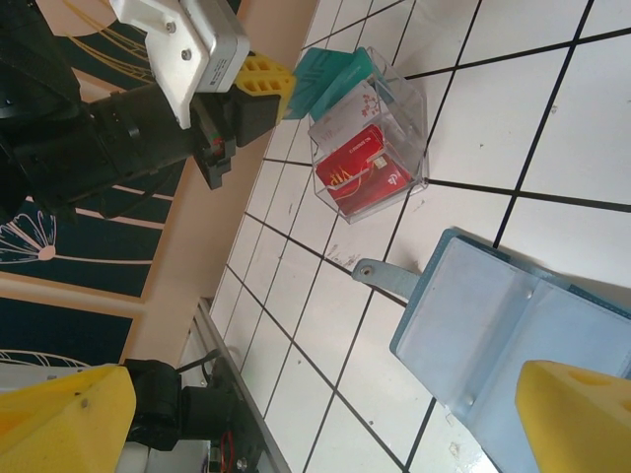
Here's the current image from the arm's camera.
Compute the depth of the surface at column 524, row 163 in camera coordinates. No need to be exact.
~0.25 m.

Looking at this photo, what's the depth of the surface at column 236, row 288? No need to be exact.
~0.63 m.

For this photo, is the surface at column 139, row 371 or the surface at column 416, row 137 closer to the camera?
The surface at column 416, row 137.

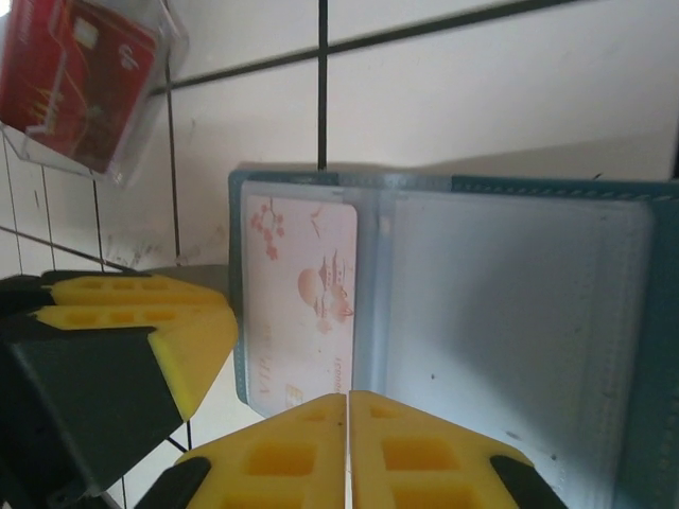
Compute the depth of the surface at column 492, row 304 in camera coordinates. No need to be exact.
~0.10 m.

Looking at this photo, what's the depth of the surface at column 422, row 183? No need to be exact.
~0.11 m.

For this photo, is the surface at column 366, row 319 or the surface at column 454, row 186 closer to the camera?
The surface at column 454, row 186.

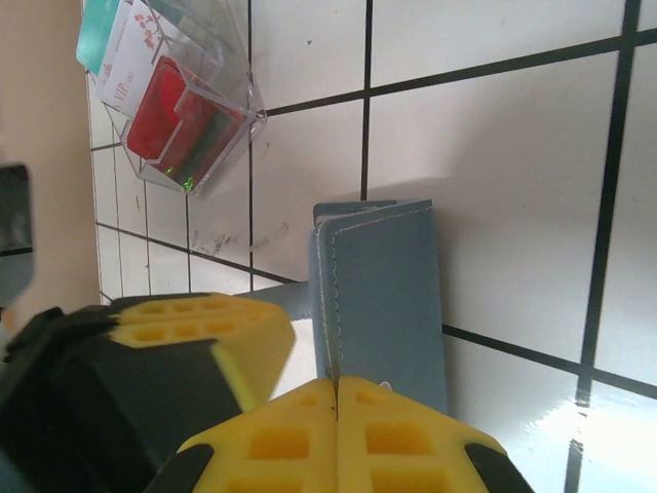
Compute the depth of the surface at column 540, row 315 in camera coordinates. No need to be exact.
~0.14 m.

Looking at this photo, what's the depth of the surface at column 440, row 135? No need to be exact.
~0.16 m.

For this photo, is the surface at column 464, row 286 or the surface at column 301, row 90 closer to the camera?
The surface at column 464, row 286.

